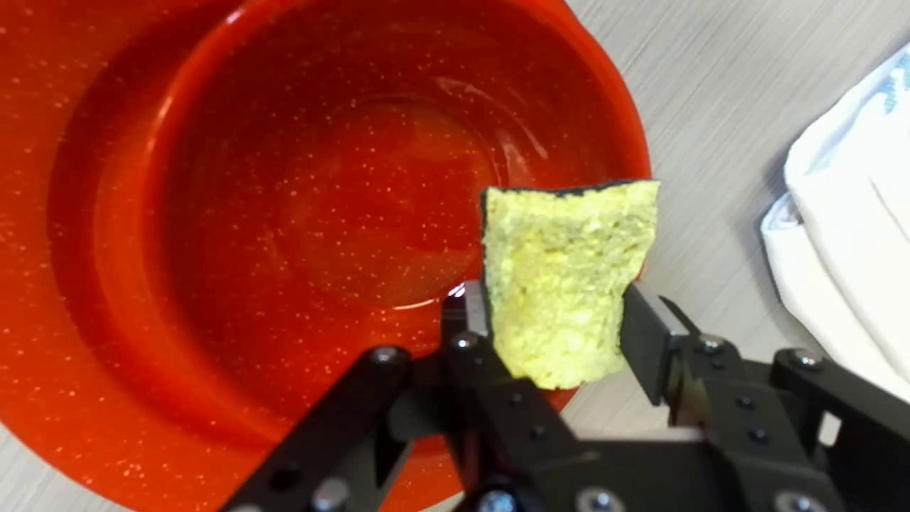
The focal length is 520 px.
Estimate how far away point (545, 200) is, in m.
0.150
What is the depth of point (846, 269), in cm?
23.4
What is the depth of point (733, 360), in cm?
12.1
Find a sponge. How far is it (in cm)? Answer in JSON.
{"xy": [569, 276], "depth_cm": 15.5}
